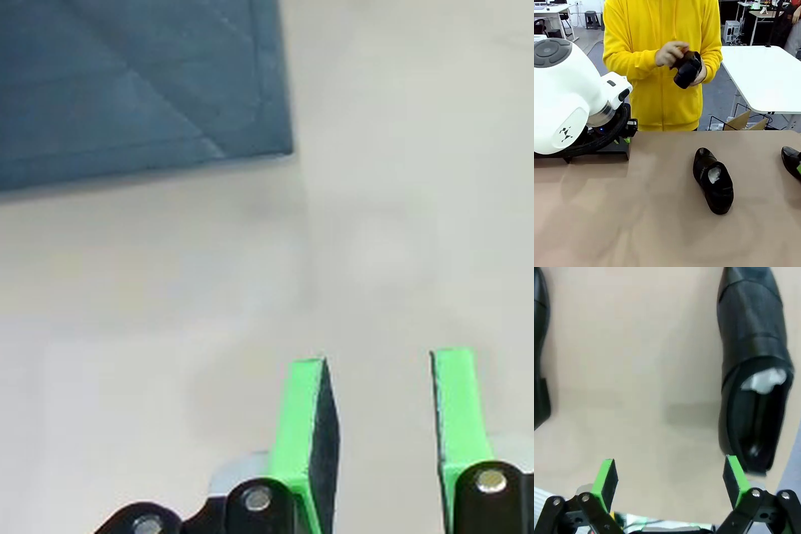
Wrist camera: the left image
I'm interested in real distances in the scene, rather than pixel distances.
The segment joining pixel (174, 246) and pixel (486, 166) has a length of 6 inches.
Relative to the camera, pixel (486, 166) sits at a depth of 13 inches.
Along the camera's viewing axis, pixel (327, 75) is 13 inches out.
